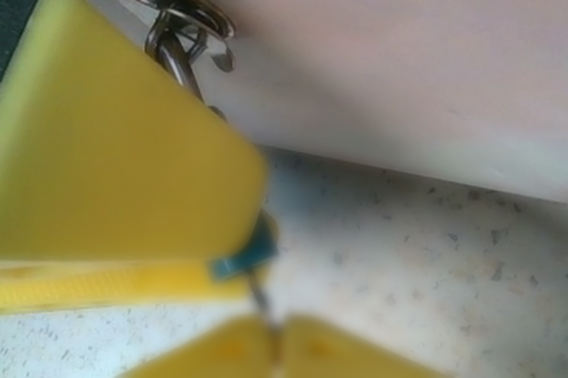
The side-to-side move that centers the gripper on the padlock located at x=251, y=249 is 4 mm left.
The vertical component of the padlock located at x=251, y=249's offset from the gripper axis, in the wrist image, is 18 mm up.
